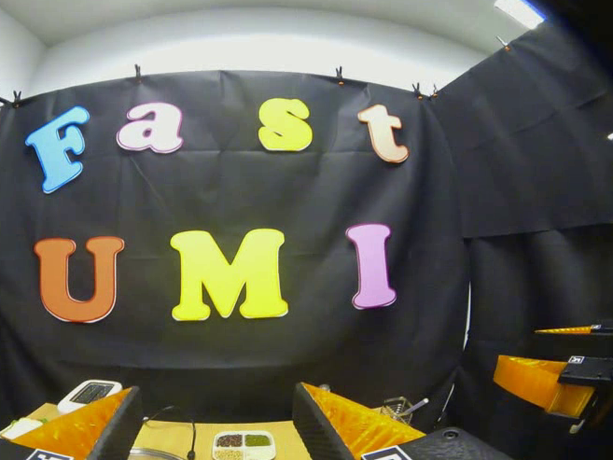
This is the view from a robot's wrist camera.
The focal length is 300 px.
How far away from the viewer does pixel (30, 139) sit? About 69.3 cm.
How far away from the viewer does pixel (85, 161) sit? About 74.1 cm.
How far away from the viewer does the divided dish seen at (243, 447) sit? About 52.0 cm.
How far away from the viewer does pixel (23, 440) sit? About 3.9 cm.
